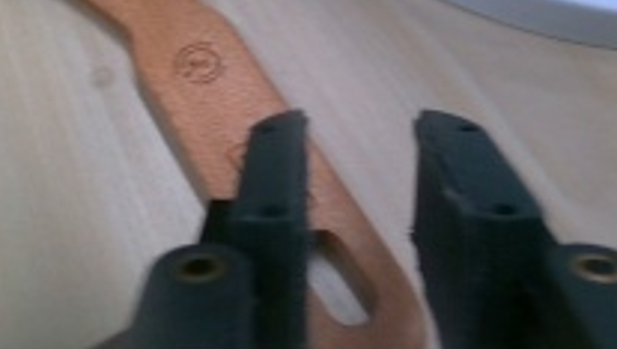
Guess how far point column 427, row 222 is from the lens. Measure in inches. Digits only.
3.6

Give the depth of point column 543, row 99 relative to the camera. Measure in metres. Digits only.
0.155

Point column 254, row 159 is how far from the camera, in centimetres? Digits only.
8.7

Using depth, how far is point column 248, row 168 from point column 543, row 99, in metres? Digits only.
0.096

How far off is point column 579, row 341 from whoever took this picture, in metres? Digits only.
0.062

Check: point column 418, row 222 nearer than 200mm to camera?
Yep.

